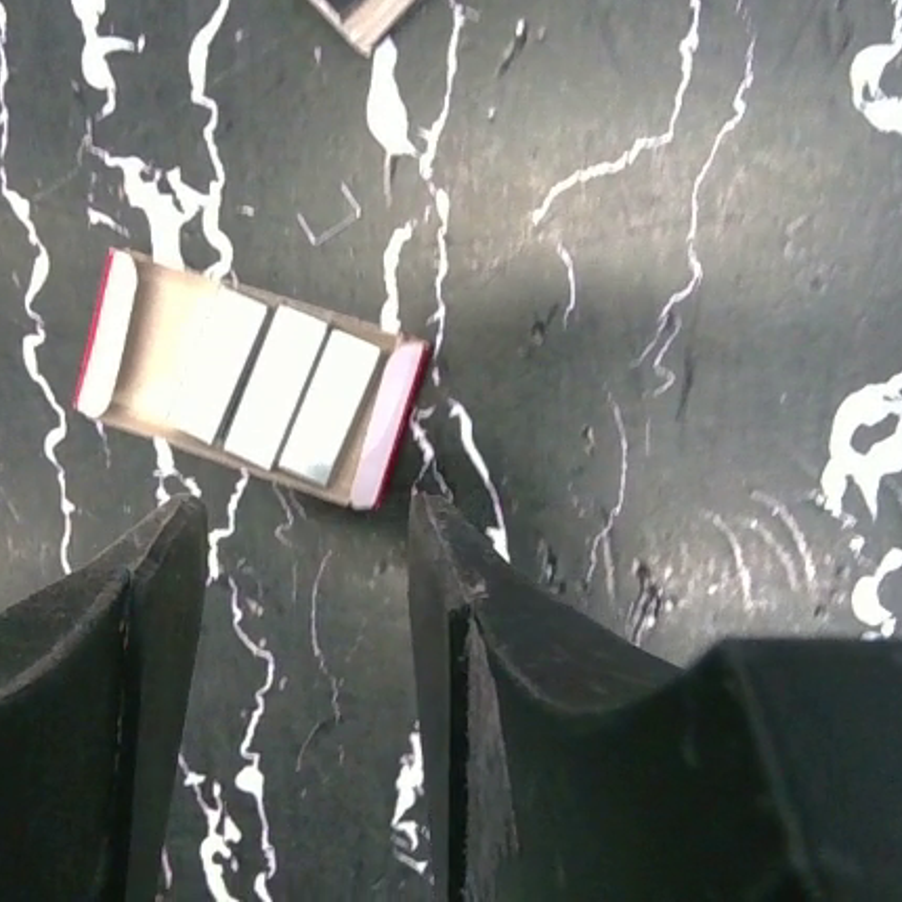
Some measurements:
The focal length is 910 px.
Operator: Determine the left-right offset of the staples at (288, 395) from the fingertips. Use mm.
Robot: 5 to the left
Operator: I need the approach-axis distance from the fingertips to the small open cardboard tray at (114, 347). Use mm. Just the number.
Robot: 63
Operator: What's the horizontal offset of the small open cardboard tray at (114, 347) from the tool tip in this view (mm)?
Robot: 45 to the left
Operator: What is the depth gap between the gripper fingertips and the staples at (288, 395), along the approach direction only (mm)? Just the number.
Robot: 52
